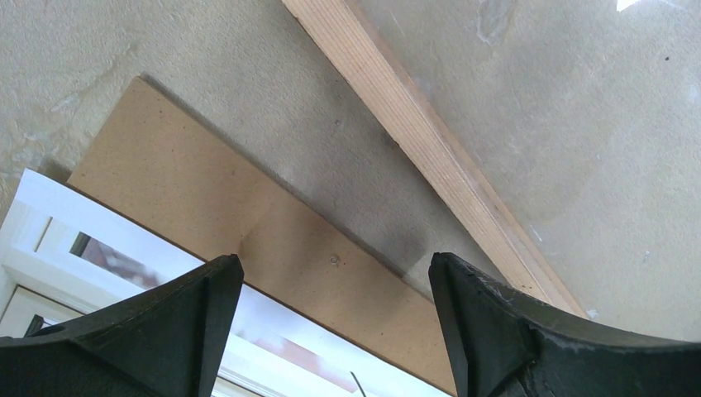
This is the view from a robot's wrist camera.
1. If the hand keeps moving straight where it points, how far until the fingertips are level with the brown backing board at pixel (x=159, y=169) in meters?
0.025 m
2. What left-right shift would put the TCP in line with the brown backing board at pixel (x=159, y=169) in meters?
left: 0.072 m
